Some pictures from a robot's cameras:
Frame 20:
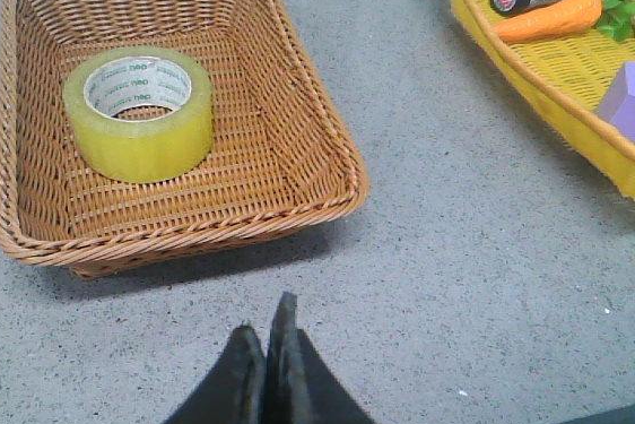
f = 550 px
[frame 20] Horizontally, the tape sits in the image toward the left.
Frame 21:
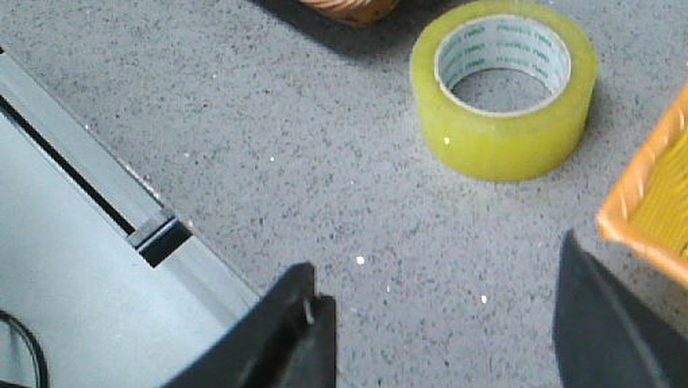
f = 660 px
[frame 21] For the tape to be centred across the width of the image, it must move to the left.
